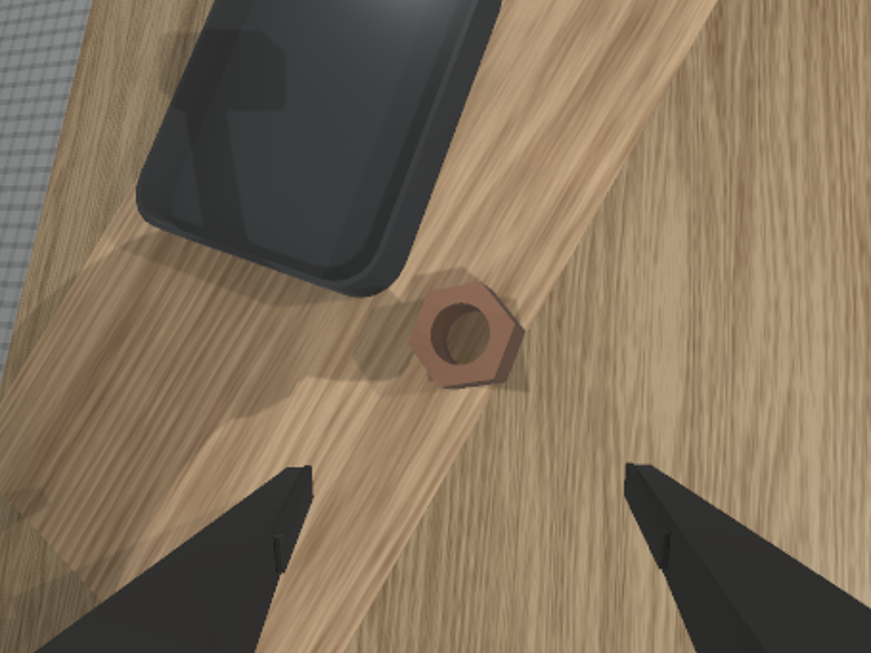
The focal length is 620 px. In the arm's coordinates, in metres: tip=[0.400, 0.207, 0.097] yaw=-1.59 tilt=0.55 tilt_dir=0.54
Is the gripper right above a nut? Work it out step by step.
Nut: at (439, 328)
Spot straight below the gripper: (542, 457)
Error right in the picture ≈ -0.039 m
Error up in the picture ≈ 0.051 m
Picture right, in the arm's axes = (cos(yaw), sin(yaw)) = (cos(-1.59), sin(-1.59)) = (-0.019, -1.000)
Picture up, in the arm's axes = (-sin(yaw), cos(yaw)) = (1.000, -0.019)
Move = error right · picture right + error up · picture up = -0.039 · (-0.019, -1.000) + 0.051 · (1.000, -0.019) = (0.052, 0.038) m
Goal = tip + move = (0.400, 0.207) + (0.052, 0.038) = (0.452, 0.245) m
Length of the move = √(0.052² + 0.038²) = 0.064 m
Lined up (within 0.02 m)? 0.064 ≥ 0.02, so no
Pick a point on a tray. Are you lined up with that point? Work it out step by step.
Tray: at (324, 96)
Spot straight below the gripper: (542, 457)
Error right in the picture ≈ -0.102 m
Error up in the picture ≈ 0.172 m
Picture right, in the arm's axes = (cos(yaw), sin(yaw)) = (cos(-1.59), sin(-1.59)) = (-0.019, -1.000)
Picture up, in the arm's axes = (-sin(yaw), cos(yaw)) = (1.000, -0.019)
Move = error right · picture right + error up · picture up = -0.102 · (-0.019, -1.000) + 0.172 · (1.000, -0.019) = (0.174, 0.099) m
Goal = tip + move = (0.400, 0.207) + (0.174, 0.099) = (0.574, 0.306) m
Length of the move = √(0.174² + 0.099²) = 0.200 m
Lined up (within 0.02 m)? 0.200 ≥ 0.02, so no
